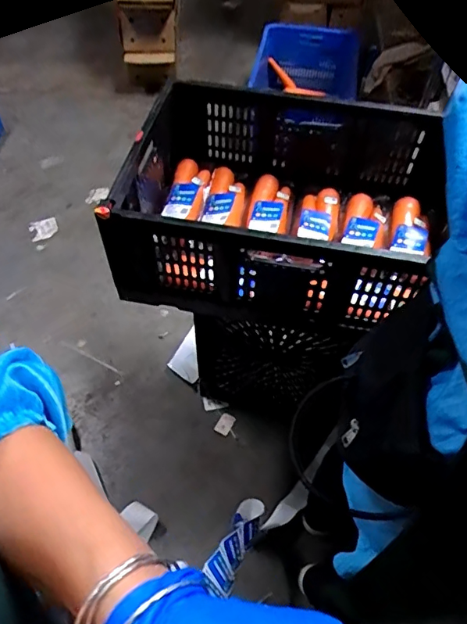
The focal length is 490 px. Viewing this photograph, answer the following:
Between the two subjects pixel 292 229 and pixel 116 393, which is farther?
pixel 116 393

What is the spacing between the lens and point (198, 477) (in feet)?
4.281

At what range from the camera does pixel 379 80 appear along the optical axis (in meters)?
1.621

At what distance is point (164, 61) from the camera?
1944 mm

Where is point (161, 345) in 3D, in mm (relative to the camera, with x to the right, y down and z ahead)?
(-227, 104, 1553)

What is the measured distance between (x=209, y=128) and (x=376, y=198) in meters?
0.369

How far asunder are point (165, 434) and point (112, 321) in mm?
396

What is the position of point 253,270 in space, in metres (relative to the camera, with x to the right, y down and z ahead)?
(0.032, -0.066, 0.786)

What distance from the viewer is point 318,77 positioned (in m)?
2.122

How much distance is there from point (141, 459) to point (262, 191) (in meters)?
0.795

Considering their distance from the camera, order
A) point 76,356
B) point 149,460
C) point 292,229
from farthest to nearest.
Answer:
point 76,356
point 149,460
point 292,229

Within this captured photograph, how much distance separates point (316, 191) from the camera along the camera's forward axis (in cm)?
103.6

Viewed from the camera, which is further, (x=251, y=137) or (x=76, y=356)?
(x=76, y=356)

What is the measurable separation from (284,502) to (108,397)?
57.5cm

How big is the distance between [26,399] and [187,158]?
0.804 m

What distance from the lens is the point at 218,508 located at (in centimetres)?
126.1

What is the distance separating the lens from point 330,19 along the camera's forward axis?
2132 millimetres

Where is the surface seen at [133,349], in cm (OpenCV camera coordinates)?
(-31.4, 11.9, 154.8)

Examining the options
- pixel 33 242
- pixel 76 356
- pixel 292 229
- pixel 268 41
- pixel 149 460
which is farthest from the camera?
pixel 268 41

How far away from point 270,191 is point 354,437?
0.643 metres

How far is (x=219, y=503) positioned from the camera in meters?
1.264

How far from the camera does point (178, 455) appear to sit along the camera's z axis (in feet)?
4.436

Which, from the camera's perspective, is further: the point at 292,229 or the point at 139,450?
the point at 139,450
